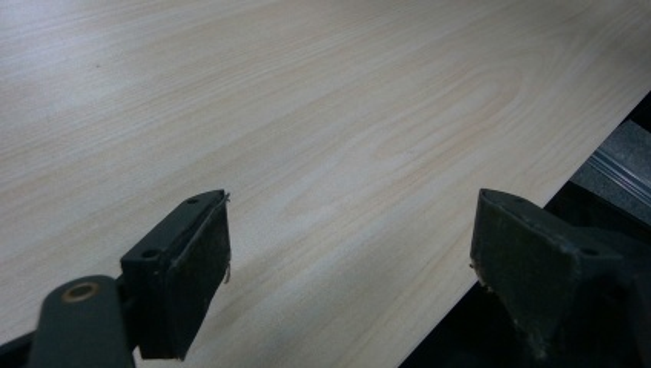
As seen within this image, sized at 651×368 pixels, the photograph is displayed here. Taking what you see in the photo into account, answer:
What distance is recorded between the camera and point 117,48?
0.167 m

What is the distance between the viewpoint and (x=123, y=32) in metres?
0.174

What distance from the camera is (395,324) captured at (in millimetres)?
115

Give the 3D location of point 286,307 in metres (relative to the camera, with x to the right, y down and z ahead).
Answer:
(-0.013, 0.042, 0.112)

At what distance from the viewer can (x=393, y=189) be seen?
0.145 metres

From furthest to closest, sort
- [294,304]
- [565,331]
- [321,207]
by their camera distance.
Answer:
[321,207]
[294,304]
[565,331]

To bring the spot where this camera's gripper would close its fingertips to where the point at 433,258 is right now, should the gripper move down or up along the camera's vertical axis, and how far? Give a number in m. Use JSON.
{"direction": "down", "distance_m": 0.023}

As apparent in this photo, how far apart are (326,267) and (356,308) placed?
18mm

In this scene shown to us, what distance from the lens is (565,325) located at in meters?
0.062

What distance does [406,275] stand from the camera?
12.5cm

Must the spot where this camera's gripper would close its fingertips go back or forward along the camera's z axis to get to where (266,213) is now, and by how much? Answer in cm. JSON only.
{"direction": "forward", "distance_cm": 1.8}

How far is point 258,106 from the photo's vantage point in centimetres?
16.0

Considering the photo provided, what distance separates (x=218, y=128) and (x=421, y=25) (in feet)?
0.509

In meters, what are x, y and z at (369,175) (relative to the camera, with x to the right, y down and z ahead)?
(0.020, -0.003, 0.148)

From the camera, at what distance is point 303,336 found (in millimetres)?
108

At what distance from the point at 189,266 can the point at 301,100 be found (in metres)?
0.114

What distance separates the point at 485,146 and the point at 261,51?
0.129 meters

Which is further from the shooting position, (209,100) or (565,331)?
(209,100)

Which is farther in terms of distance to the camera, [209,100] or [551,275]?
[209,100]

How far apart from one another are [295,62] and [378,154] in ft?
0.236

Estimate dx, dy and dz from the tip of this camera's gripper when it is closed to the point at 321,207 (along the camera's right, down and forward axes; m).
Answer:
(-0.012, 0.003, 0.023)

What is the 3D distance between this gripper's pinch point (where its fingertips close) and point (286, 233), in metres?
0.032

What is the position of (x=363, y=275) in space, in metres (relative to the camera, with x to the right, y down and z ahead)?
(0.014, 0.034, 0.123)

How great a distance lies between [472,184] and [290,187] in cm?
8.4

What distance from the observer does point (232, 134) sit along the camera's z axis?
0.149 meters

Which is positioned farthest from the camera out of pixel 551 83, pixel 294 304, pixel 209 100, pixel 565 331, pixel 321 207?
pixel 551 83

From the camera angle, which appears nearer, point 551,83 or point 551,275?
point 551,275
